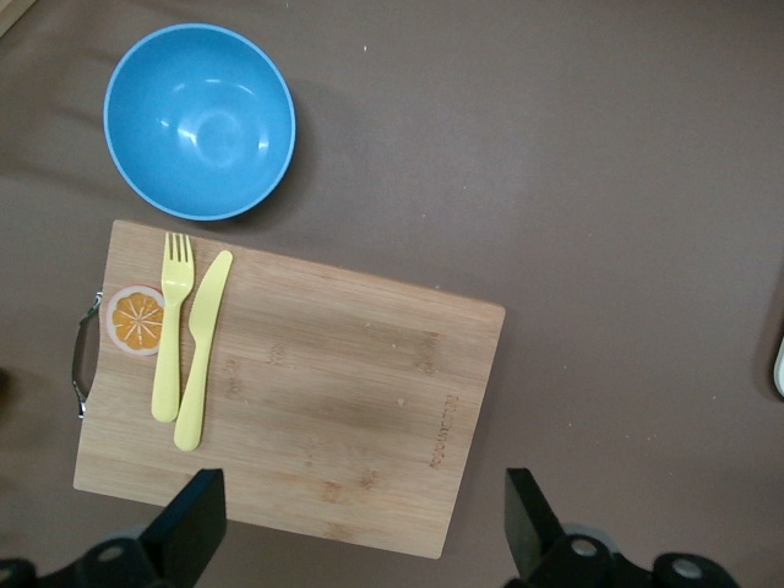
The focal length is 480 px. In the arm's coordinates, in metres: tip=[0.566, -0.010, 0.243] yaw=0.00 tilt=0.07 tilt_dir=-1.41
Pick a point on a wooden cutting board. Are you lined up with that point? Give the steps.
Wooden cutting board: at (347, 385)
Spot straight below the gripper: (380, 328)
Offset right in the image ≈ -0.030 m
Offset up in the image ≈ -0.048 m
Image right, in the arm's axes = (cos(yaw), sin(yaw)) = (cos(0.00), sin(0.00)) = (1.000, 0.000)
Image up, in the arm's axes = (-sin(yaw), cos(yaw)) = (0.000, 1.000)
Move = offset right × image right + offset up × image up = -0.030 × (1.000, 0.000) + (-0.048) × (0.000, 1.000) = (-0.030, -0.048) m
Target = tip + move = (0.566, -0.010) + (-0.030, -0.048) = (0.536, -0.058) m
Length of the move = √((-0.030)² + (-0.048)²) = 0.057 m
Lined up (within 0.02 m)? 0.057 ≥ 0.02, so no
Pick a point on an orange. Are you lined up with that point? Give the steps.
Orange: at (135, 311)
Spot straight below the gripper: (380, 328)
Offset right in the image ≈ -0.201 m
Offset up in the image ≈ 0.020 m
Image right, in the arm's axes = (cos(yaw), sin(yaw)) = (cos(0.00), sin(0.00)) = (1.000, 0.000)
Image up, in the arm's axes = (-sin(yaw), cos(yaw)) = (0.000, 1.000)
Move = offset right × image right + offset up × image up = -0.201 × (1.000, 0.000) + 0.020 × (0.000, 1.000) = (-0.201, 0.020) m
Target = tip + move = (0.566, -0.010) + (-0.201, 0.020) = (0.365, 0.010) m
Length of the move = √((-0.201)² + 0.020²) = 0.202 m
Lined up (within 0.02 m)? 0.202 ≥ 0.02, so no
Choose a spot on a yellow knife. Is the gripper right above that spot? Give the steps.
Yellow knife: at (205, 306)
Spot straight below the gripper: (380, 328)
Offset right in the image ≈ -0.143 m
Offset up in the image ≈ 0.023 m
Image right, in the arm's axes = (cos(yaw), sin(yaw)) = (cos(0.00), sin(0.00)) = (1.000, 0.000)
Image up, in the arm's axes = (-sin(yaw), cos(yaw)) = (0.000, 1.000)
Move = offset right × image right + offset up × image up = -0.143 × (1.000, 0.000) + 0.023 × (0.000, 1.000) = (-0.143, 0.023) m
Target = tip + move = (0.566, -0.010) + (-0.143, 0.023) = (0.423, 0.013) m
Length of the move = √((-0.143)² + 0.023²) = 0.145 m
Lined up (within 0.02 m)? 0.145 ≥ 0.02, so no
